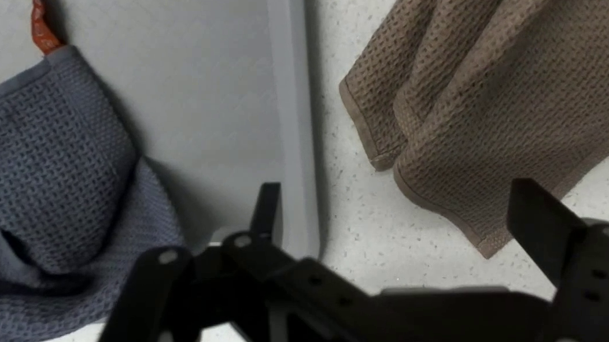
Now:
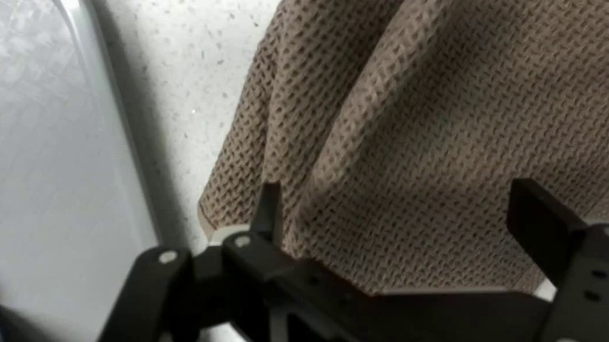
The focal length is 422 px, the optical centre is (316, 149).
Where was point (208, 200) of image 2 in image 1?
[355, 78]
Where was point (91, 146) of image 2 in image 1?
[258, 22]
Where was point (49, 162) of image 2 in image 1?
[219, 33]
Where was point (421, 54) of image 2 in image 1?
out of view
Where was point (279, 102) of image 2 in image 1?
out of view
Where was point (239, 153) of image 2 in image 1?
[393, 39]
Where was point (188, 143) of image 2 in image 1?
[339, 30]
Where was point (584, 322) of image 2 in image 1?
on the gripper
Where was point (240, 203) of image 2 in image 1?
[381, 83]
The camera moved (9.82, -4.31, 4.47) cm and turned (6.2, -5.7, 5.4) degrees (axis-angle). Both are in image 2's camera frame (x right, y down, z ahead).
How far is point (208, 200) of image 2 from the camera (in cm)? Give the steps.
Match in image 1: (355, 78)
Lens distortion: small
Corrected for the turn = (355, 78) rotated by (-6.2, 5.7, -5.4) degrees = (392, 118)
Parallax in x = 392 - 208 = 184 px
Pixels from centre = 392 - 316 = 76 px
Depth = (focal length · move right - pixels from centre · move ahead) / parallax = (422 · 9.82 - 76 · 4.47) / 184 = (4144.04 - 339.72) / 184 = 3804.32 / 184 = 20.7 cm
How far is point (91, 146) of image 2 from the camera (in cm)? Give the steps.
Match in image 1: (258, 22)
Lens distortion: small
Corrected for the turn = (258, 22) rotated by (-6.2, 5.7, -5.4) degrees = (292, 75)
Parallax in x = 292 - 91 = 201 px
Pixels from centre = 292 - 316 = -24 px
Depth = (focal length · move right - pixels from centre · move ahead) / parallax = (422 · 9.82 - (-24) · 4.47) / 201 = (4144.04 - (-107.28)) / 201 = 4251.32 / 201 = 21.2 cm
